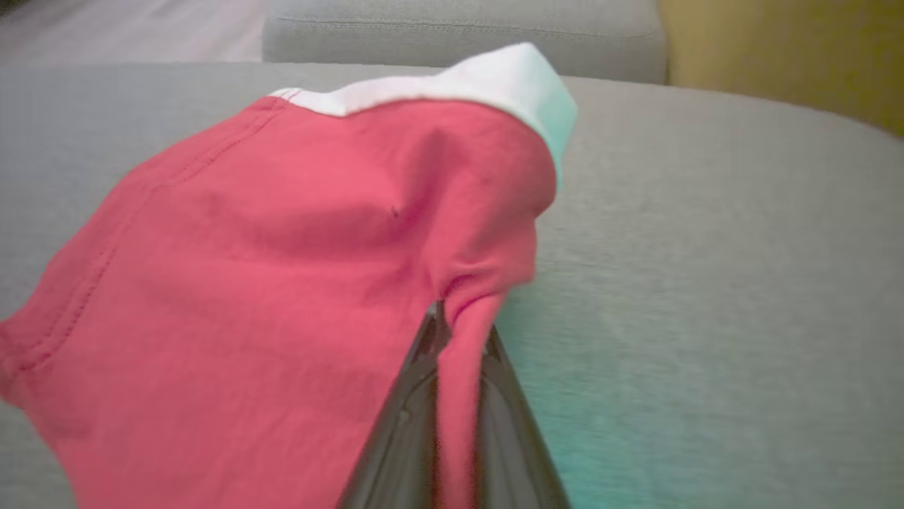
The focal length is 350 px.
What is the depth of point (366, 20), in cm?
42.9
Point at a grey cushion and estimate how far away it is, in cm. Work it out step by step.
Location: (597, 37)
Edges: (266, 21), (664, 42)
Size in the image = sqrt((664 - 266)^2 + (42 - 21)^2) = 399 px
Physical size ≈ 52.5 cm
Depth = focal length * physical size / size in the image = 350 * 52.5 / 399 = 46.1 cm
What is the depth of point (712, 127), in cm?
22.8
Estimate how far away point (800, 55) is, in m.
0.345
